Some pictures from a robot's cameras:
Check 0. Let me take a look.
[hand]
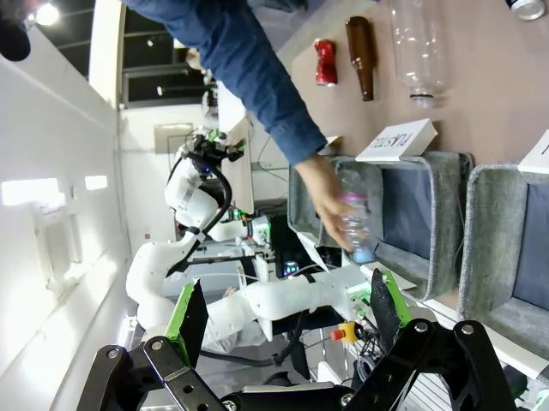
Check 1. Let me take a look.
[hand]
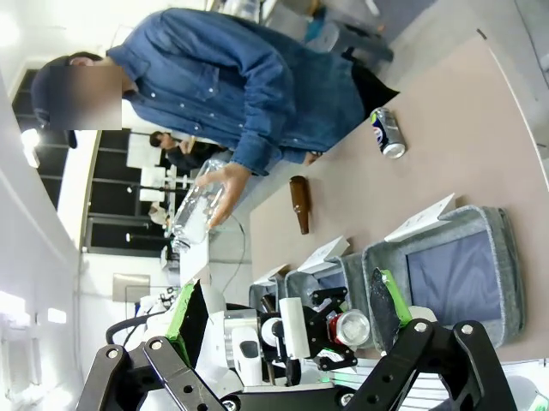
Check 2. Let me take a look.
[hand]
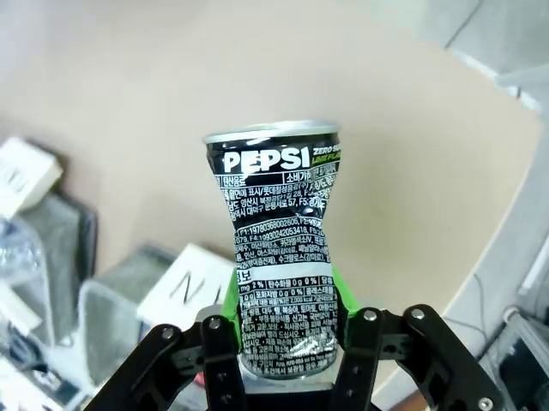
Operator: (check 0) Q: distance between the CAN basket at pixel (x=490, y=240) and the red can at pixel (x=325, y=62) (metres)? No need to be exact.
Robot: 0.6 m
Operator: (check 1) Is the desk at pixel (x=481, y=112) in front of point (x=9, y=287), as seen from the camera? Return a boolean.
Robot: true
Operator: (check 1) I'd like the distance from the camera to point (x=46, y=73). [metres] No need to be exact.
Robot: 0.6 m
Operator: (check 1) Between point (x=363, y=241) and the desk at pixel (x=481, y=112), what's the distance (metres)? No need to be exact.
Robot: 0.4 m
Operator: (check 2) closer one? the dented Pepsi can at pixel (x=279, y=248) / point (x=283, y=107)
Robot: the dented Pepsi can at pixel (x=279, y=248)
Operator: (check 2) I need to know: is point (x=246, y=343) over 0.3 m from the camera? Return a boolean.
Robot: false
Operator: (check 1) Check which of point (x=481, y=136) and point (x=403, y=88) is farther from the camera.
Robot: point (x=403, y=88)
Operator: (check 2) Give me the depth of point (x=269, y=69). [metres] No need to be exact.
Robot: 0.3 m
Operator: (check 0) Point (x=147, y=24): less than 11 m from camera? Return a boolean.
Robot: true
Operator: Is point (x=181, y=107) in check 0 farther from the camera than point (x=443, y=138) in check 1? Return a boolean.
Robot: true
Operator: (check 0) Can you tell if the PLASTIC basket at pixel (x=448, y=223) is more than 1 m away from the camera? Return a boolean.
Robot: false
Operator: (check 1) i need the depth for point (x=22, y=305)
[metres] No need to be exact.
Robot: 2.2 m
